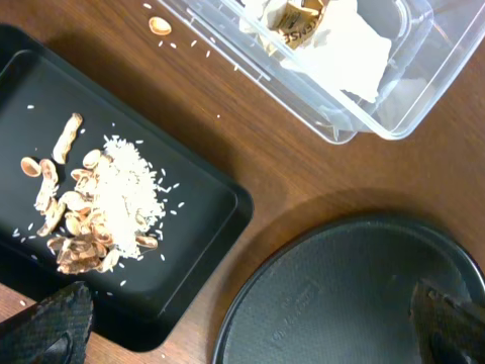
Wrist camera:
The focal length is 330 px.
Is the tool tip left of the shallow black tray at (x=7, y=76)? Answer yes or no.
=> no
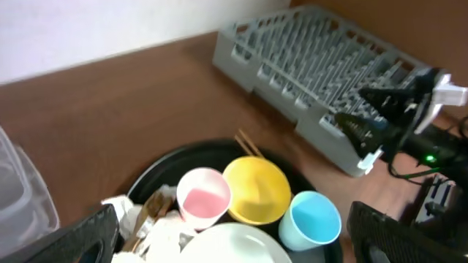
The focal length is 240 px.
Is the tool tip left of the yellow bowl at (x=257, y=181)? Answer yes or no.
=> yes
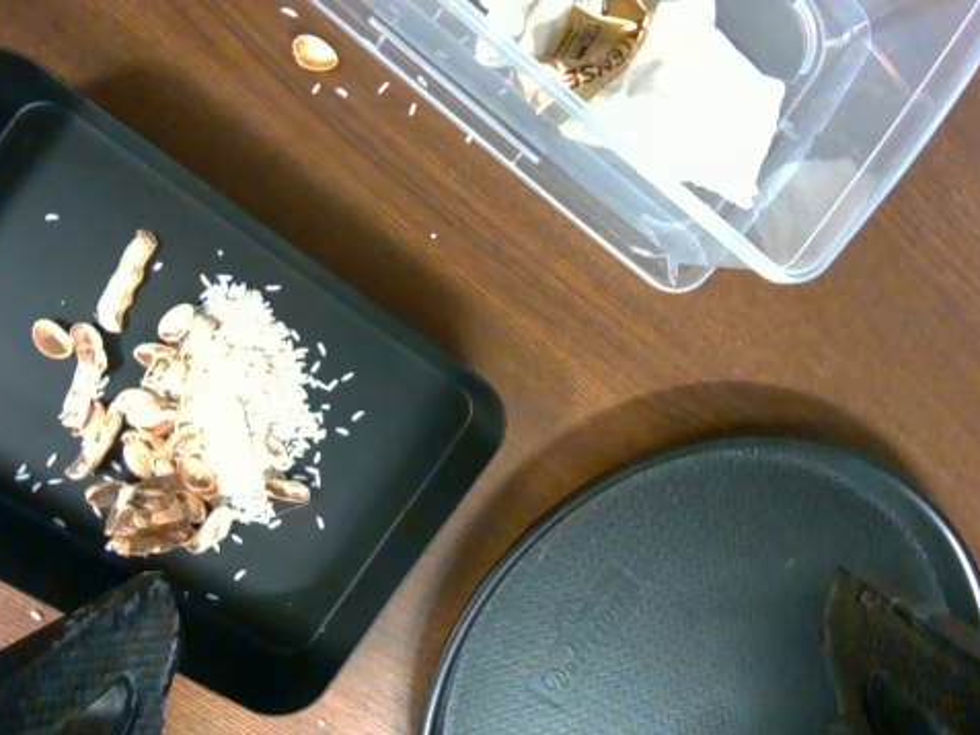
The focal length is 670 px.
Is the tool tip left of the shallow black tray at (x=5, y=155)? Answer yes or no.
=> no
